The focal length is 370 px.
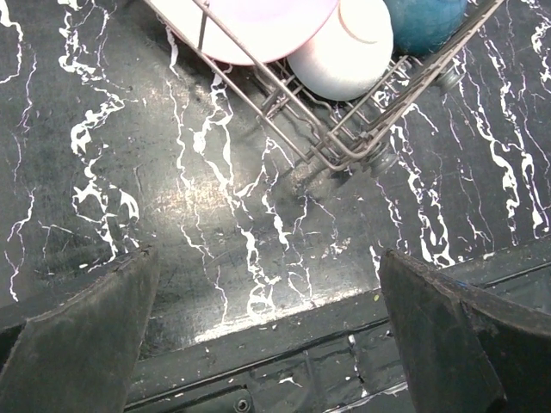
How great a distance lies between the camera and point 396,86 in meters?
0.444

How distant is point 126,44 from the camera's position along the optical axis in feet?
1.181

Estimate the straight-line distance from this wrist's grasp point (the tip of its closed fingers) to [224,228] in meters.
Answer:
0.212

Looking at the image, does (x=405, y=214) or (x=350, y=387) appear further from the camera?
(x=405, y=214)

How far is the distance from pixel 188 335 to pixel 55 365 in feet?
0.873

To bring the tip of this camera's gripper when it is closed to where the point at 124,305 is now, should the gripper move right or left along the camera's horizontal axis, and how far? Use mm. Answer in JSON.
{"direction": "left", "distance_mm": 44}

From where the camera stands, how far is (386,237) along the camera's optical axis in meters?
0.405

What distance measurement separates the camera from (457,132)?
1.505 ft

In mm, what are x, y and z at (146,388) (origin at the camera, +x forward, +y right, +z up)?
(317, -111, -157)

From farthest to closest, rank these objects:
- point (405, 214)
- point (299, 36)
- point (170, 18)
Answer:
1. point (405, 214)
2. point (170, 18)
3. point (299, 36)

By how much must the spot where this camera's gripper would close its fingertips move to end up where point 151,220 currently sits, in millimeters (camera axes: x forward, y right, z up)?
(190, -110, 6)

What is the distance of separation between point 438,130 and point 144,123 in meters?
0.337

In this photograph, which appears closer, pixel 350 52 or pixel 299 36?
pixel 299 36

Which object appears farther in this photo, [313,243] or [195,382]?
[313,243]

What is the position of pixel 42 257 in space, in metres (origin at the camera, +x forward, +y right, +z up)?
(0.309, -0.195, -0.043)

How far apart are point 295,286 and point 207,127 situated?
0.179 metres

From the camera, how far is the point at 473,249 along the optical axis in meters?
0.435

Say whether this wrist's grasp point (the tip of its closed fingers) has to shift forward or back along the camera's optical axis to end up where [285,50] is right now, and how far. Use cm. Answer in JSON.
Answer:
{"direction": "forward", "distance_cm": 17.0}

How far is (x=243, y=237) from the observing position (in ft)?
1.182

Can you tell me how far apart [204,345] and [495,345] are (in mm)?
300

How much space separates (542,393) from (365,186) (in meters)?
0.356

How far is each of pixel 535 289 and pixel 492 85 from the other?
0.267 m

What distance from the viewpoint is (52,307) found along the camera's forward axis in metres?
0.083

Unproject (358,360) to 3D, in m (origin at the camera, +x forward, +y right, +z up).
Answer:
(0.375, 0.084, -0.156)

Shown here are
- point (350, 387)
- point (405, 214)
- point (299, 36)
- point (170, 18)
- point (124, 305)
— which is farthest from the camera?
point (405, 214)

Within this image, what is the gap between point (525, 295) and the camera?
449 millimetres

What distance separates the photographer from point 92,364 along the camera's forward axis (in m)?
0.095
